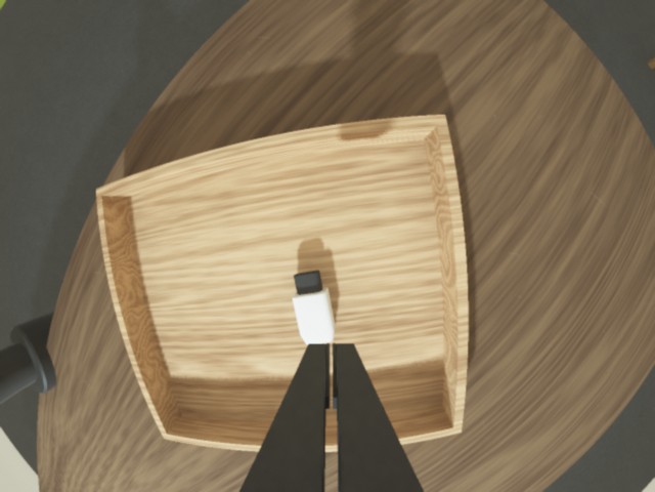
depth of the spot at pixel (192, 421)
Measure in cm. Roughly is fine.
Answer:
I'd say 18cm.
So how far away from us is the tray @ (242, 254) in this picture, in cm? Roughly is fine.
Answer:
Maybe 17cm.
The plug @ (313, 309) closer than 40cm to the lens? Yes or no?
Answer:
Yes.
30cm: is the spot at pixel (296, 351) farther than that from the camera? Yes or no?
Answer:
No.
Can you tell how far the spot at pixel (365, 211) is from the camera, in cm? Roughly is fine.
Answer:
Roughly 16cm.
